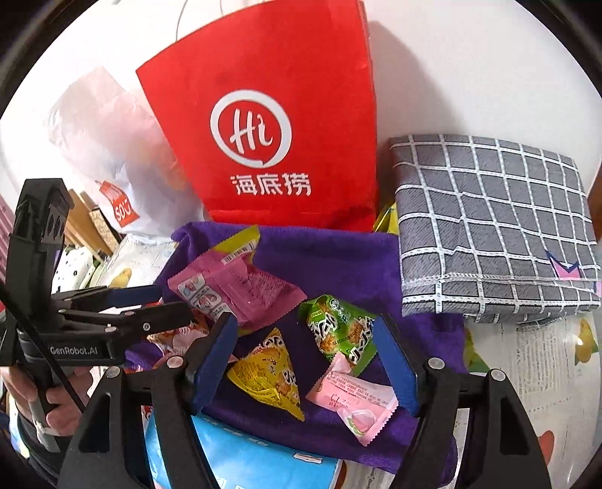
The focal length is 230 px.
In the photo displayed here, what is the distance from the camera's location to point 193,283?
0.636ft

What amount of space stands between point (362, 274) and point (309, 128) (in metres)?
0.155

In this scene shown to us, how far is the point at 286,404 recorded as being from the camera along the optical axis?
0.148 meters

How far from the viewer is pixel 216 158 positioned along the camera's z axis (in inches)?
8.76

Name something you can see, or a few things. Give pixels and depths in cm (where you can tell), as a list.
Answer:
- purple towel [338, 252]: 25.5 cm
- blue pack [244, 451]
- small pink packet [357, 398]: 14.6 cm
- green packet [338, 331]: 17.3 cm
- folded grey checked cloth [489, 225]: 18.5 cm
- white Miniso plastic bag [113, 169]

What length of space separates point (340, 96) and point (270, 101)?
58 mm

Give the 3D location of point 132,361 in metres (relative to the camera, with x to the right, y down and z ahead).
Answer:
(-0.196, 0.120, 0.188)

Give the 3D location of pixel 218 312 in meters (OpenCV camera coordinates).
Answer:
(-0.079, 0.051, 0.195)

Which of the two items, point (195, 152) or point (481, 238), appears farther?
point (195, 152)

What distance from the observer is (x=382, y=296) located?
223 mm

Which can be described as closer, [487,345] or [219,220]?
[487,345]

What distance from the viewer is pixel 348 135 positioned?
17.4cm

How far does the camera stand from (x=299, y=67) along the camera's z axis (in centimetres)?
13.3

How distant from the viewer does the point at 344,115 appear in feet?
0.523

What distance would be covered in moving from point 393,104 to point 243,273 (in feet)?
0.875

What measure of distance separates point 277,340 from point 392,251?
143mm

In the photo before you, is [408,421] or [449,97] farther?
[449,97]

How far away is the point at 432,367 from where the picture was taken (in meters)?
0.069
